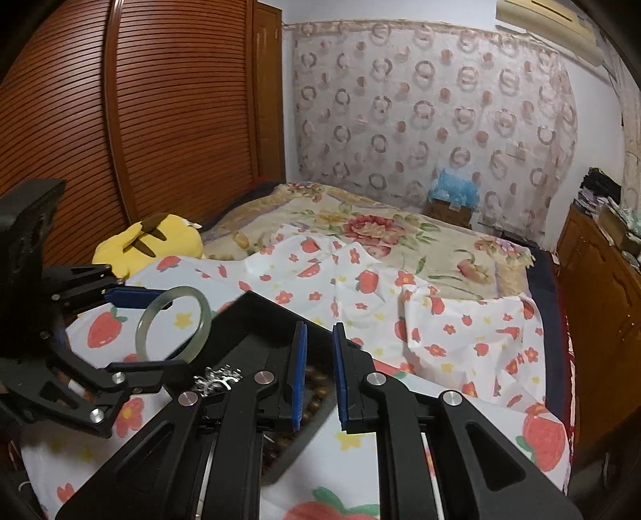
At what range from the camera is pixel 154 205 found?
77.7 centimetres

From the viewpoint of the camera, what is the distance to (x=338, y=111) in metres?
1.705

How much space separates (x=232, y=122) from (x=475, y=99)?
1.584 meters

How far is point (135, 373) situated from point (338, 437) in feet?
0.540

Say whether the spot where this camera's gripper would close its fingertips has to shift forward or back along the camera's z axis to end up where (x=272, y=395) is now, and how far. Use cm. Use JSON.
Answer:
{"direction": "back", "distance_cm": 5.5}

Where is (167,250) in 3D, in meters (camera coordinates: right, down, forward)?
(-0.430, -0.056, 0.602)

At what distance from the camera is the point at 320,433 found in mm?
178

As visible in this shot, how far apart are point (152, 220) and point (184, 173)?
370 mm

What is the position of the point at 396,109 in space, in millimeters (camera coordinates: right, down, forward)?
(569, -1196, 1491)

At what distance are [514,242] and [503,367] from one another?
4.828ft

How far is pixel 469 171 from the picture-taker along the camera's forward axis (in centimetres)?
147.6

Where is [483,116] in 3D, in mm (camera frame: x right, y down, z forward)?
(1148, -1077, 1185)

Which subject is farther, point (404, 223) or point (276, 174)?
point (276, 174)

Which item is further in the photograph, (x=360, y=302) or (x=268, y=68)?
(x=268, y=68)

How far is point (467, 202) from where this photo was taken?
1471 millimetres

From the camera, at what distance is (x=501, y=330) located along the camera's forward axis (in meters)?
0.518

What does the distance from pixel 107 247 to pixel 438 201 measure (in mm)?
1797

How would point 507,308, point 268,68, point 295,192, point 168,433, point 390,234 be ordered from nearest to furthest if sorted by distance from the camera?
point 168,433
point 507,308
point 390,234
point 295,192
point 268,68

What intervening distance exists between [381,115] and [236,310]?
1.890 meters

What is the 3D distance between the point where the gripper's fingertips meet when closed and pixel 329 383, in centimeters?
10.4

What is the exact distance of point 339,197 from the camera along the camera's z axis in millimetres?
1278

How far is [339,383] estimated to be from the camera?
0.266 ft

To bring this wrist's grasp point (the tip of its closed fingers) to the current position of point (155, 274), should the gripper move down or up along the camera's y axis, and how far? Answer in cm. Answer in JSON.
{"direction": "up", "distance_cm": 2.9}

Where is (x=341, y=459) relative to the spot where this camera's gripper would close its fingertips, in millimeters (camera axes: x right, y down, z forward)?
(17, 119, 29)

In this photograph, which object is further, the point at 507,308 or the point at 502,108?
the point at 502,108

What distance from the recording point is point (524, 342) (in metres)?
0.503

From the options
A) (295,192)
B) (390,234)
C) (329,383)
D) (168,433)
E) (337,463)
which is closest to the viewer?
(168,433)
